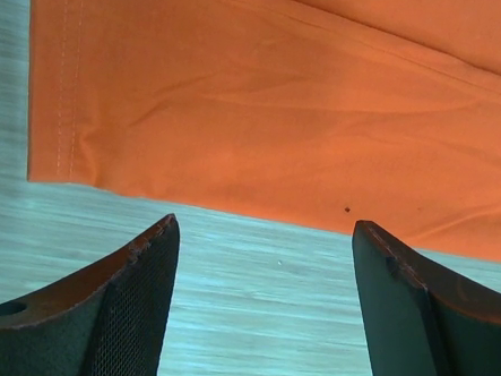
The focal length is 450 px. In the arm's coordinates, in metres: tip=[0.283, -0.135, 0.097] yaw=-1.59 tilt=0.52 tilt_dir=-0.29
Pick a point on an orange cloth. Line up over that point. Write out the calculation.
Orange cloth: at (193, 87)
Where the gripper would land: (245, 149)
Error right in the image ≈ -0.025 m
Error up in the image ≈ 0.032 m
Image right, in the arm's axes = (cos(yaw), sin(yaw)) = (cos(-1.59), sin(-1.59)) = (-0.019, -1.000)
Image up, in the arm's axes = (-sin(yaw), cos(yaw)) = (1.000, -0.019)
Move = error right × image right + error up × image up = -0.025 × (-0.019, -1.000) + 0.032 × (1.000, -0.019) = (0.032, 0.024) m
Target = tip + move = (0.283, -0.135) + (0.032, 0.024) = (0.315, -0.111) m
Length of the move = √(0.032² + 0.024²) = 0.040 m
Lined up before moving (within 0.02 m)? 0.040 ≥ 0.02, so no
